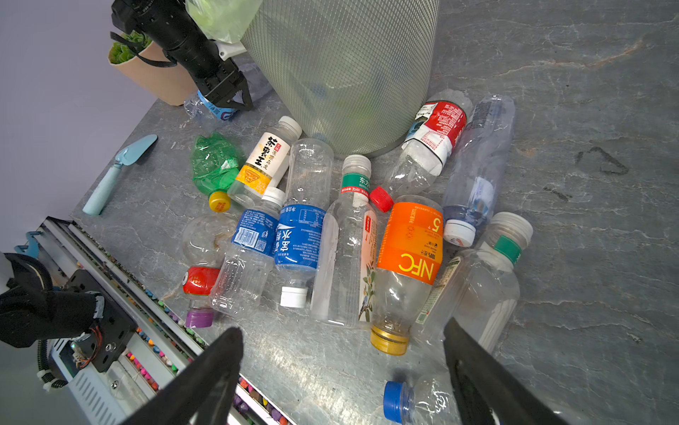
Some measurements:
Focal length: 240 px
What horizontal direction, left or right, takes the crushed green bottle at (215,155) to the orange-label bottle at (411,253) in this picture? Answer: Right.
In the direction the gripper is pointing, would moving 20 cm leave the fingertips short of the crushed green bottle at (215,155)? Return a boolean. Answer: True
Is it true that advancing the gripper 30 cm would make its fingertips undershoot the orange-label bottle at (411,253)? Return a boolean. Answer: False
